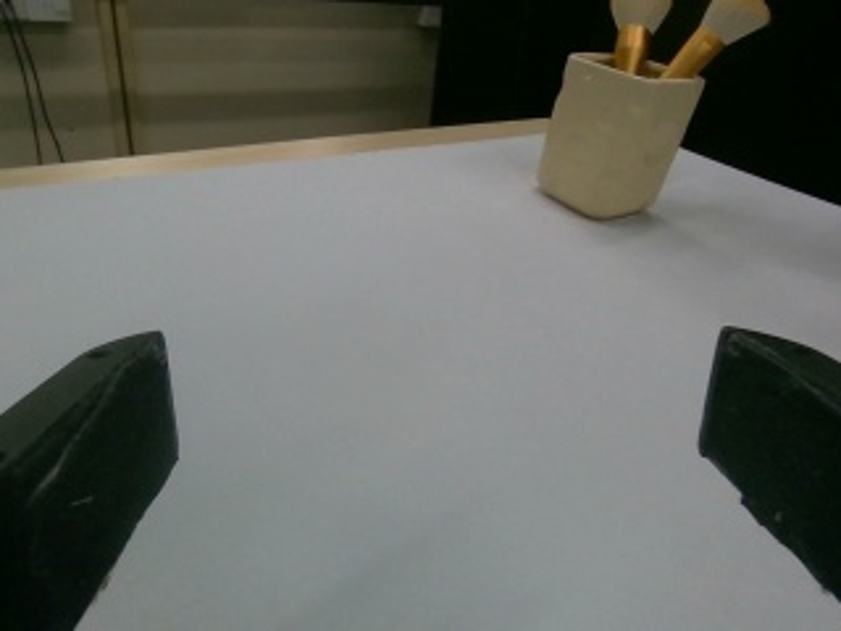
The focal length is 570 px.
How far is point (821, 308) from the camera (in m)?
0.378
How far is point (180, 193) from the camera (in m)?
0.404
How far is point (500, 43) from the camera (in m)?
1.372
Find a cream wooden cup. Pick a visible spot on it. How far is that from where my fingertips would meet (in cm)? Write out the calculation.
Where the fingertips would meet: at (430, 353), depth ≈ 11.4 cm
Cream wooden cup: at (624, 111), depth ≈ 40.3 cm
Ahead = object depth - fingertip depth = 40.3 - 11.4 = 28.9 cm
Right of the fingertips ≈ 16.2 cm
Down from the fingertips ≈ -15.2 cm
Straight-line distance = √(ahead² + right² + down²) = √(28.9² + 16.2² + (-15.2)²) = 36.5 cm
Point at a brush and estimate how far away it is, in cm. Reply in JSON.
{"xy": [731, 27], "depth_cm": 39.2}
